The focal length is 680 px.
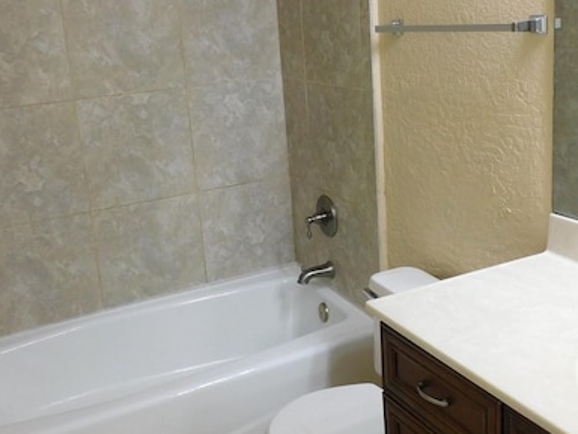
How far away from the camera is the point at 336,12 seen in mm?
2327

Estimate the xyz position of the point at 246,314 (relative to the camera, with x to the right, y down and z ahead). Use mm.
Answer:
(-184, 416, 2960)

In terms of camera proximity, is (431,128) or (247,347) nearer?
(431,128)

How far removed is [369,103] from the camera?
225cm

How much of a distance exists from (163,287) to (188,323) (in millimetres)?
186

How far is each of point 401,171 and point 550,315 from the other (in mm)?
961

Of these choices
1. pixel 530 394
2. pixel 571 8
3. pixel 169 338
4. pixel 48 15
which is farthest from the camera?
pixel 169 338

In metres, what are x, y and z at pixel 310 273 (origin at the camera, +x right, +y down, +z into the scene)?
(0.09, 0.22, 2.73)

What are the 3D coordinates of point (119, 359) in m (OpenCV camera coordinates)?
(-0.68, 0.57, 2.79)

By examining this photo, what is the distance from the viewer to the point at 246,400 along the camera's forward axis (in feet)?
7.56

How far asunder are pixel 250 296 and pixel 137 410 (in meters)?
0.89

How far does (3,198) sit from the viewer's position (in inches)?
99.1

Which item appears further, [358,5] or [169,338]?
[169,338]

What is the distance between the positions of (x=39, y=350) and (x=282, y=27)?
1585 mm

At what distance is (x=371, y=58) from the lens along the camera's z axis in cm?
219

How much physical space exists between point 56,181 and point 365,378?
136cm

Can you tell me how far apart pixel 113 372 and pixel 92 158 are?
86 centimetres

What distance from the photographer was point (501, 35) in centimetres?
165

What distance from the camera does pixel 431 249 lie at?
7.01 ft

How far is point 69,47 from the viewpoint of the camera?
2.47 m

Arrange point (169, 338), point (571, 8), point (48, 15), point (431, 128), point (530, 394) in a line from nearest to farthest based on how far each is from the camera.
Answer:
point (530, 394)
point (571, 8)
point (431, 128)
point (48, 15)
point (169, 338)

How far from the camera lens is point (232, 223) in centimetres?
294

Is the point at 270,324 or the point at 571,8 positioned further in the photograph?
the point at 270,324
